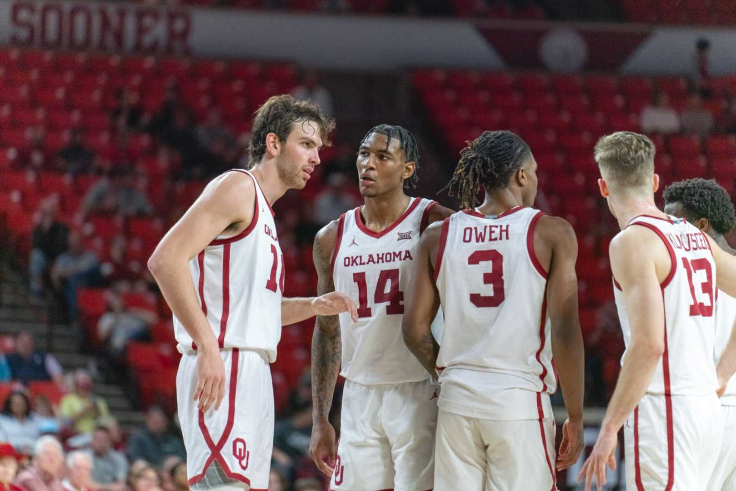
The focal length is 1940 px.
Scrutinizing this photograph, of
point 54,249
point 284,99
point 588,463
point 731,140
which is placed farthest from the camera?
point 731,140

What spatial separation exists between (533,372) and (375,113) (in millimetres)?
24847

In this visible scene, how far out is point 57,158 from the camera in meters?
27.5

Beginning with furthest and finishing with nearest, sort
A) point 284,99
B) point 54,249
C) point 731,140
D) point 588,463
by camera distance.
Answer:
point 731,140 → point 54,249 → point 284,99 → point 588,463

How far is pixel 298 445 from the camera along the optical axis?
63.2ft

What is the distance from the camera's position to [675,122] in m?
31.4

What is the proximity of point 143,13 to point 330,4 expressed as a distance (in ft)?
11.3

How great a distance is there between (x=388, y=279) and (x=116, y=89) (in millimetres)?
21455

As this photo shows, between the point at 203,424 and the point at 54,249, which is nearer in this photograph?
the point at 203,424

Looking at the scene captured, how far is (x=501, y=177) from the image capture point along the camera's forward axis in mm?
8977

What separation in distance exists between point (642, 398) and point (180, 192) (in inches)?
766

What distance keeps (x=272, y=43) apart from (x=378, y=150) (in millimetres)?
23643

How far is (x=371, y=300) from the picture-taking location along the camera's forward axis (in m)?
9.72

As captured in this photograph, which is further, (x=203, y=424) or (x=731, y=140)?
(x=731, y=140)

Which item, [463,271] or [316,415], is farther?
[316,415]

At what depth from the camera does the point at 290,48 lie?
33406mm

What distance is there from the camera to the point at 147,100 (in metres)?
30.5

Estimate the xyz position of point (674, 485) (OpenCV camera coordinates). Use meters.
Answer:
(1.23, 0.97, 7.79)

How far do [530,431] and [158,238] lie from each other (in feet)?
57.3

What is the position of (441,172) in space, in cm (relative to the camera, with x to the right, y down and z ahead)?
(116, -116, 3059)

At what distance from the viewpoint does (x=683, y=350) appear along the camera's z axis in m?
8.02

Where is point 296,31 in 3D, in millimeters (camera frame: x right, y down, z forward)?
(-1243, -3709, 33500)

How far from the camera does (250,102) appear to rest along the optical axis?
1241 inches
